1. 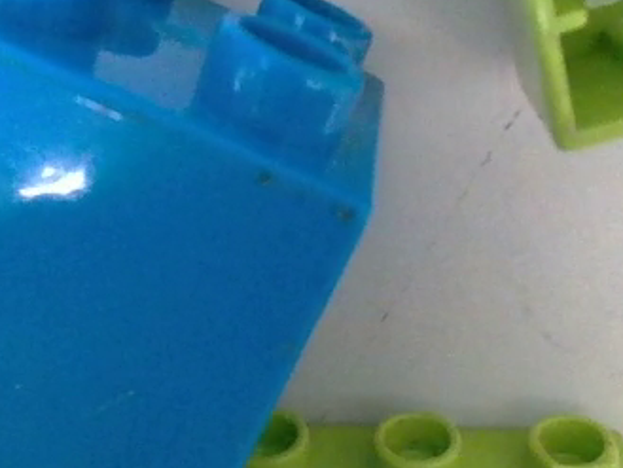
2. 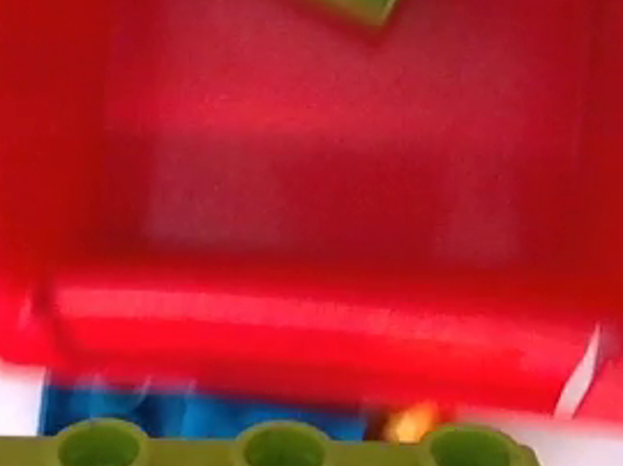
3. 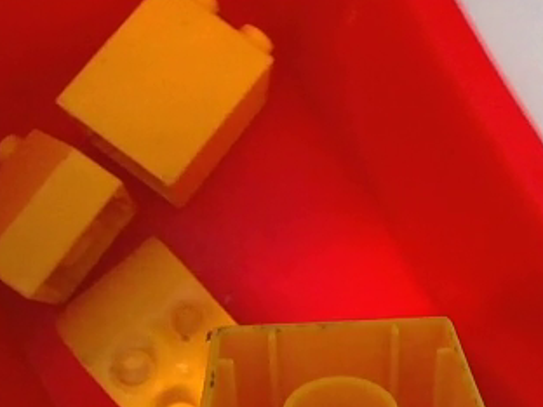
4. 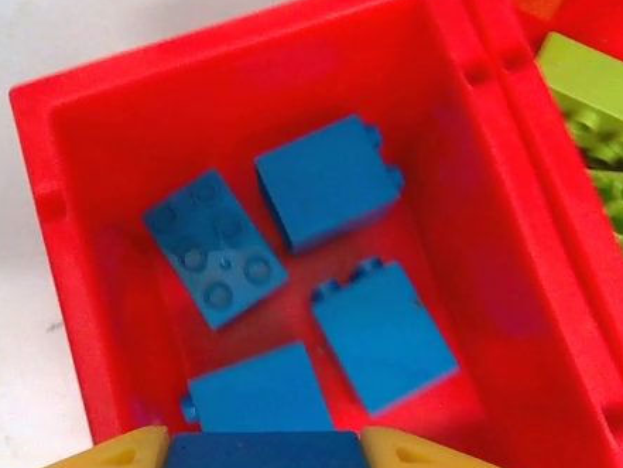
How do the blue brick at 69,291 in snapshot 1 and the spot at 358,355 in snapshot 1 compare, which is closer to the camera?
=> the blue brick at 69,291 in snapshot 1
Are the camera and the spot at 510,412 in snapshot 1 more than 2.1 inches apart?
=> yes
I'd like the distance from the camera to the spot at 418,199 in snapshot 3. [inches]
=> 6.1 inches
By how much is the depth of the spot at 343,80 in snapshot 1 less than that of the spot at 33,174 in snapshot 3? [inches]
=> 4.3 inches
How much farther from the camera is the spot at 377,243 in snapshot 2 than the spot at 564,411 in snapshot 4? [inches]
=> 2.0 inches
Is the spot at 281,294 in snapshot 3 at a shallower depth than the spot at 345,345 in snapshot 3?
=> no
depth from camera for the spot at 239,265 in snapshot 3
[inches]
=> 7.2 inches
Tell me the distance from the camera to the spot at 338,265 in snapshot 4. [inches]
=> 8.2 inches
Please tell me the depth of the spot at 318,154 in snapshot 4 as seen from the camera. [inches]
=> 7.3 inches
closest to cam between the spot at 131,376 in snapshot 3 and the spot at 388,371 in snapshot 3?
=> the spot at 388,371 in snapshot 3
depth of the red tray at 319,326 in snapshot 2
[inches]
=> 6.1 inches
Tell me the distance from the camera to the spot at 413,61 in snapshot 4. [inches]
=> 6.3 inches
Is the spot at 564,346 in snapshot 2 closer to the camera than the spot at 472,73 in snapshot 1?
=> no
